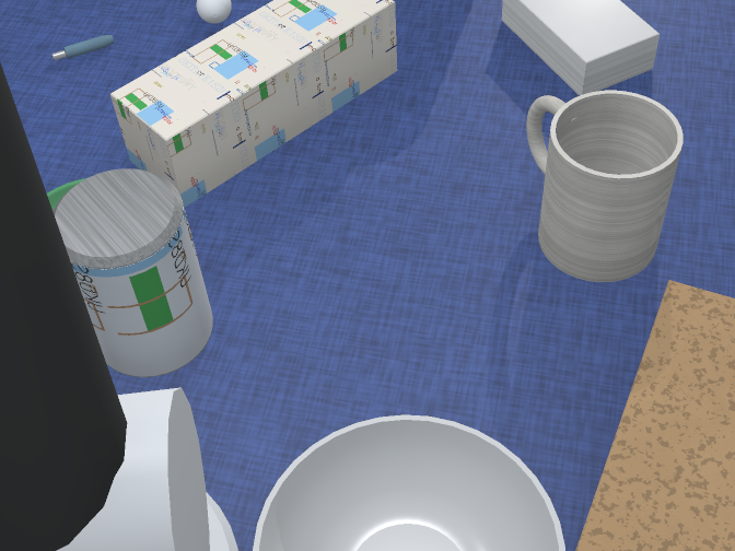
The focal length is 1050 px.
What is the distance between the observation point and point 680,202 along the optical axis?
0.70m

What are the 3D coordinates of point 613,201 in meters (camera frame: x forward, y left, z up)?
(0.602, -0.140, 0.042)

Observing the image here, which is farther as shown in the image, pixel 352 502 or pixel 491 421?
pixel 491 421

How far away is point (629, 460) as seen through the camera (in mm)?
525

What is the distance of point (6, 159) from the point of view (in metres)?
0.31

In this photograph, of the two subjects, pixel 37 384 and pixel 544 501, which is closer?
pixel 37 384

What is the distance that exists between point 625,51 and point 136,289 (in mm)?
401

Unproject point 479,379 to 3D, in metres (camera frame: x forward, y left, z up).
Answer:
(0.616, -0.066, -0.061)

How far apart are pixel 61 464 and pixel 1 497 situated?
0.02m

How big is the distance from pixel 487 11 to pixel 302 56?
198 millimetres

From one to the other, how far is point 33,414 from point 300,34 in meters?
0.44

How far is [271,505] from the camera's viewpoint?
52.5 centimetres

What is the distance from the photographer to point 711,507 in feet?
1.66

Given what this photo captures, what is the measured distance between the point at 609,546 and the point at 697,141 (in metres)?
0.34

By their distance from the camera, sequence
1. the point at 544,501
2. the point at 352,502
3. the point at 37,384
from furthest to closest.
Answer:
the point at 352,502, the point at 544,501, the point at 37,384

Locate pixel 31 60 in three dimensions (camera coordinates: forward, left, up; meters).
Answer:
(0.831, 0.270, 0.173)

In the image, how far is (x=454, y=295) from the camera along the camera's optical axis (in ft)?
2.15

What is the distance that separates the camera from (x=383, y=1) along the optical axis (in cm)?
74.9

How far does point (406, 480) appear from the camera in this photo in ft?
1.84

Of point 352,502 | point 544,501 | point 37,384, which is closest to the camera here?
point 37,384

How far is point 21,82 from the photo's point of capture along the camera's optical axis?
0.81 meters

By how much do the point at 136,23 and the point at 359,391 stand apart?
41.1 centimetres
